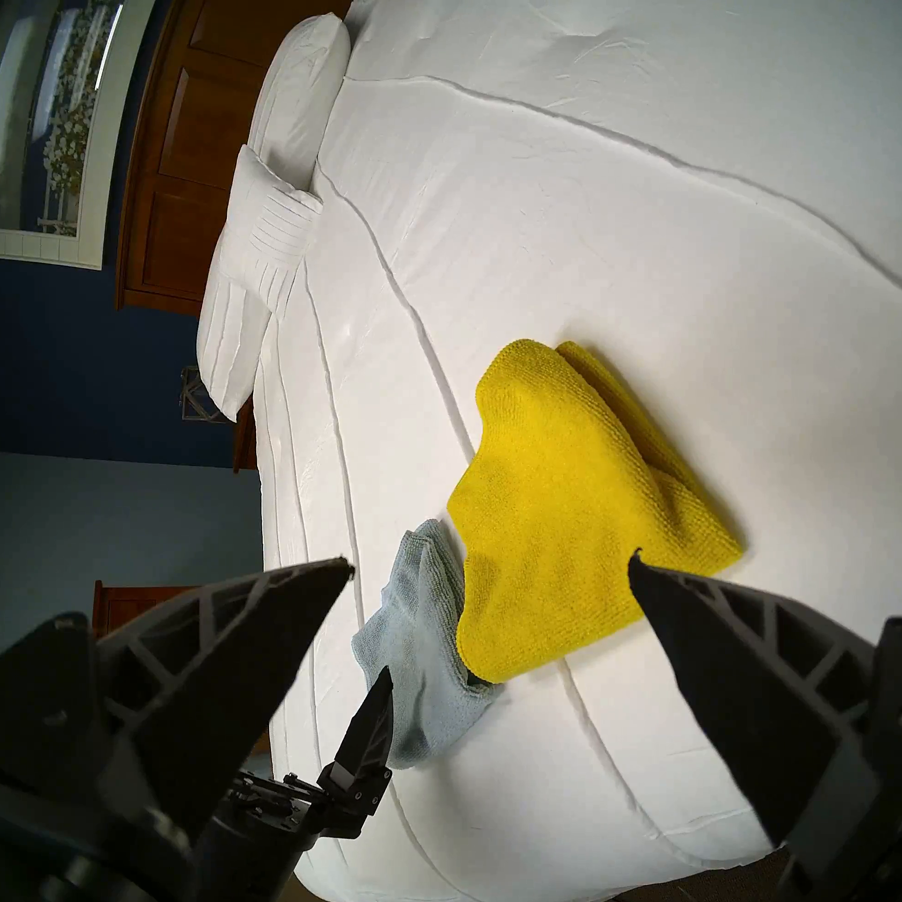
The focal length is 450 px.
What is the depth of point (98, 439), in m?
2.221
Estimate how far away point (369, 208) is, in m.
0.639
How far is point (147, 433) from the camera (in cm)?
232.3
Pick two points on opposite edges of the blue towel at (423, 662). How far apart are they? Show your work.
Physical size ≈ 12.7 cm
Edges: (393, 567), (450, 745)
Size in the image = sqrt((450 - 393)^2 + (745 - 567)^2) = 187 px
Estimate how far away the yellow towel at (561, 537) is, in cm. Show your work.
Physical size ≈ 13.0 cm
Edges: (476, 393), (616, 629)
Size in the image = sqrt((616 - 476)^2 + (629 - 393)^2) = 274 px
Distance from the camera = focal length * physical size / size in the image = 450 * 13.0 / 274 = 21.4 cm
